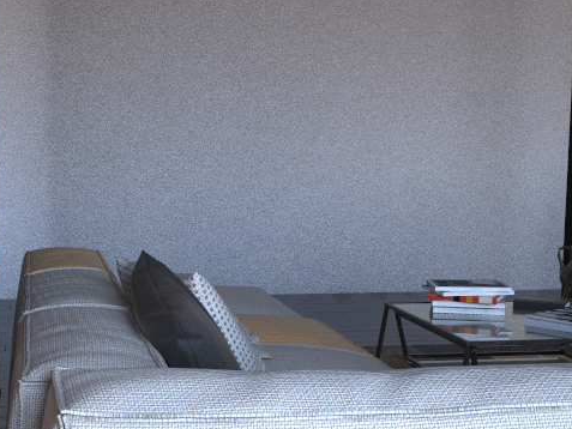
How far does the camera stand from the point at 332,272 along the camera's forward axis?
698 cm

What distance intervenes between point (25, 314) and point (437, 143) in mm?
4994

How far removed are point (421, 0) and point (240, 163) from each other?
5.07 feet

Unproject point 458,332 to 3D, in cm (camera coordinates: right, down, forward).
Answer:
(55, 38, 347)

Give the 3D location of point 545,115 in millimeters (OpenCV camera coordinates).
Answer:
(1673, -638, 7235)

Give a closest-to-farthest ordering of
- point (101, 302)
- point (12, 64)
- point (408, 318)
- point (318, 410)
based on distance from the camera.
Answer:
point (318, 410) → point (101, 302) → point (408, 318) → point (12, 64)

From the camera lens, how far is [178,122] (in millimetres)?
6668

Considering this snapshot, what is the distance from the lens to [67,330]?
6.90ft

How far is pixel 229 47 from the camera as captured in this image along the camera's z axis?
22.0 ft

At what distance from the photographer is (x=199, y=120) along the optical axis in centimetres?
670

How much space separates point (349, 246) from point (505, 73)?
1500mm

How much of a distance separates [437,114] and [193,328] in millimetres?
5213

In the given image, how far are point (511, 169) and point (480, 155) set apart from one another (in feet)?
0.78

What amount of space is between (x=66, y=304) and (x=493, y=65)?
5.18m

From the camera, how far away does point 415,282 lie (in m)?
7.12

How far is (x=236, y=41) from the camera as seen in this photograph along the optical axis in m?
6.72

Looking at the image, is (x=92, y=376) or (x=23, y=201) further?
(x=23, y=201)

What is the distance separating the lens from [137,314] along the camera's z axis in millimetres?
2239

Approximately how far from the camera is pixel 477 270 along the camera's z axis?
7.21 meters

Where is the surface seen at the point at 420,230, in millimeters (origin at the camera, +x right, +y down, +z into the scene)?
(867, 110, 7098)

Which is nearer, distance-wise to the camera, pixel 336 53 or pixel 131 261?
pixel 131 261

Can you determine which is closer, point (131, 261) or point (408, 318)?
point (131, 261)

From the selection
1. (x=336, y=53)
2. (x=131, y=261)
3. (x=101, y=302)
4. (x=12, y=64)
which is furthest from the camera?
(x=336, y=53)
